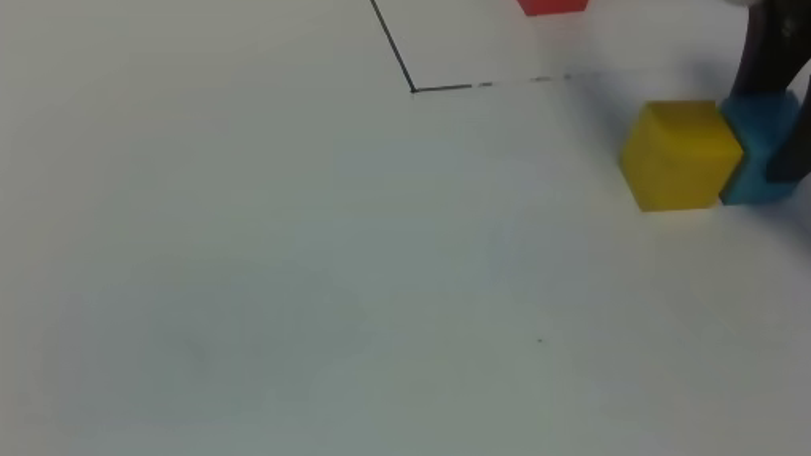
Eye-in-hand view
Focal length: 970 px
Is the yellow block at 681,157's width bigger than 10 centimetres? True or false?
false
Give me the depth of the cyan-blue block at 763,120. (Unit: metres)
0.475 metres
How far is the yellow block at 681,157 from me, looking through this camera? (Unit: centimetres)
46.0 centimetres
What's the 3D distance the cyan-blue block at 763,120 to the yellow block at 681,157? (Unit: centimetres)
5.2 centimetres
